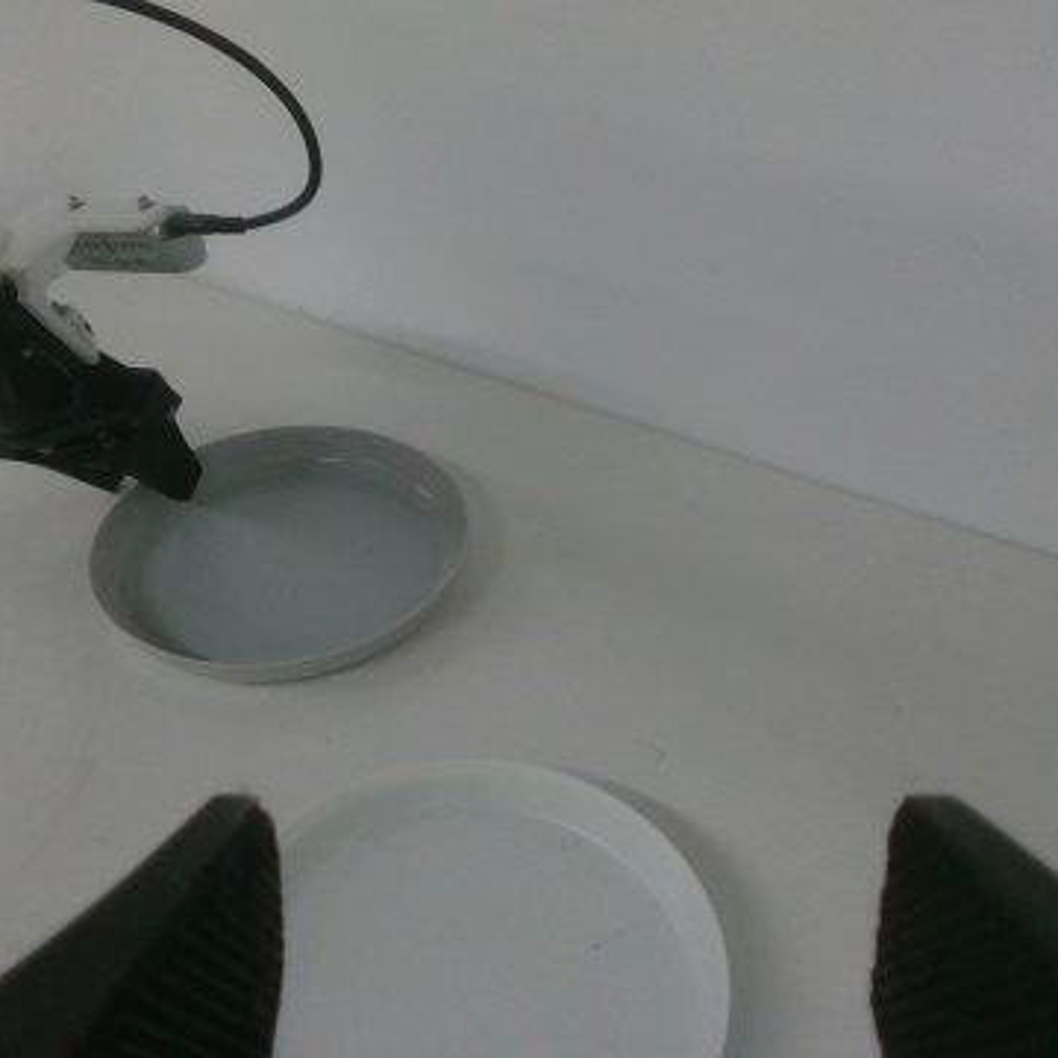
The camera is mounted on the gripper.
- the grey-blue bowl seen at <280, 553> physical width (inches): 7.2
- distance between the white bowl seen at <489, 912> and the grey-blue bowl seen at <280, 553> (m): 0.223
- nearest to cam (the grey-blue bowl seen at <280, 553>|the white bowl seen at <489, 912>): white bowl
